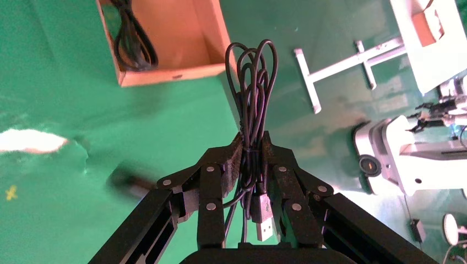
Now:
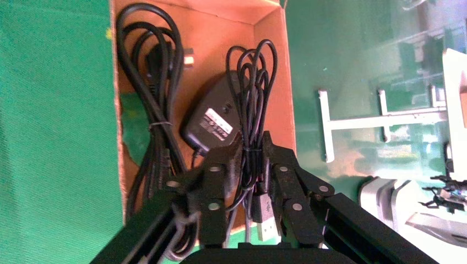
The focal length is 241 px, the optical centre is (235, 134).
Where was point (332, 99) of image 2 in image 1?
[309, 55]
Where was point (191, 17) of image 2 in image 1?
out of view
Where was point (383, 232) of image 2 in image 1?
on the gripper
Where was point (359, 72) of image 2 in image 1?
[331, 27]
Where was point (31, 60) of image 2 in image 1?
out of view
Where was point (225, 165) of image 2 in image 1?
on the gripper
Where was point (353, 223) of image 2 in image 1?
on the gripper
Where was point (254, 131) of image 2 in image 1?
on the gripper
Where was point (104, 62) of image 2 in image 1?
out of view
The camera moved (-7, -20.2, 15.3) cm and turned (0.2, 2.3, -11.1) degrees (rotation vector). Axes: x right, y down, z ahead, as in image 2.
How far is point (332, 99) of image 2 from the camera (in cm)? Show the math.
Match in image 1: (309, 55)
Lens distortion: small
Without the rotation = (309, 55) rotated by (-0.2, -2.3, 11.1) degrees = (312, 71)
Parallax in y = 71 − 99 = -28 px
Pixels from centre = 71 − 134 = -63 px
Depth = (focal length × move down − pixels from centre × move ahead) ÷ parallax = (241 × (-20.2) − (-63) × 15.3) ÷ (-28) = (-4868.2 − (-963.9)) ÷ (-28) = -3904.3 ÷ (-28) = 139.4 cm
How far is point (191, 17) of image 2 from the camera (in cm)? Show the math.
Match in image 1: out of view, so can't triangulate
Depth ≈ 26.8 cm
